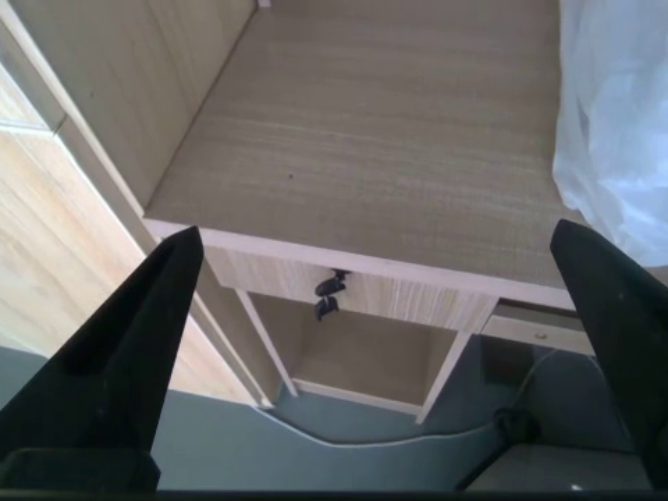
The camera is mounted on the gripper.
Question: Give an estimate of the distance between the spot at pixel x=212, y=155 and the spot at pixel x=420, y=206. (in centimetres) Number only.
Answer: 19.4

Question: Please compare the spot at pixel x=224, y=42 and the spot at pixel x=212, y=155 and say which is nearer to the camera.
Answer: spot at pixel x=212, y=155

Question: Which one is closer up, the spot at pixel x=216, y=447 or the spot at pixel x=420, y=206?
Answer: spot at pixel x=420, y=206

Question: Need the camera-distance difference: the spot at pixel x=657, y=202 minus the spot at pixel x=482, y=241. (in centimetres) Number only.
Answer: -6.5

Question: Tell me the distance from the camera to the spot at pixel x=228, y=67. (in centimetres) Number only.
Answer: 48.1

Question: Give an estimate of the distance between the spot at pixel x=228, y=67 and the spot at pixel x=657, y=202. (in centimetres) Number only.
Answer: 40.4

